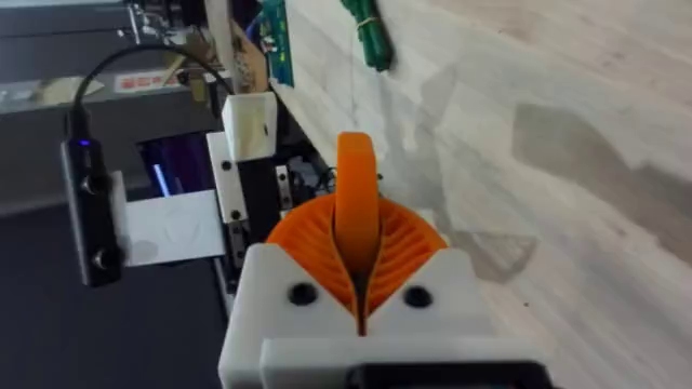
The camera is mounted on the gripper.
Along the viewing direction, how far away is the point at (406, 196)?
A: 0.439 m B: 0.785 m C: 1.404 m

A

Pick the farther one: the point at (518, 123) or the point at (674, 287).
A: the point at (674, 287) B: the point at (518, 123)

B

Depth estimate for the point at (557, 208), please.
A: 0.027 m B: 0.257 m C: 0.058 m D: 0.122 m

B

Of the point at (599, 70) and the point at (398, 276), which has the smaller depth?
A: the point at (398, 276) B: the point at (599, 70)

A

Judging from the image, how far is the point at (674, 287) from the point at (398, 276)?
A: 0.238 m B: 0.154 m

B

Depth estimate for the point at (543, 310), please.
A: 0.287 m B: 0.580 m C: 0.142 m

A

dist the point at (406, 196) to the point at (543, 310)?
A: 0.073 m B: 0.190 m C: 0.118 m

B

